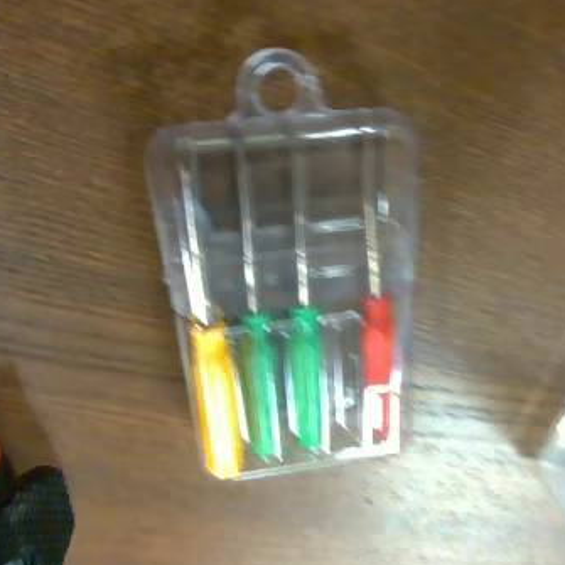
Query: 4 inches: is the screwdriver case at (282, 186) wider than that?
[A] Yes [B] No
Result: B
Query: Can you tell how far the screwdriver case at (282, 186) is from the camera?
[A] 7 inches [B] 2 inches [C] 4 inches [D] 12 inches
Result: A
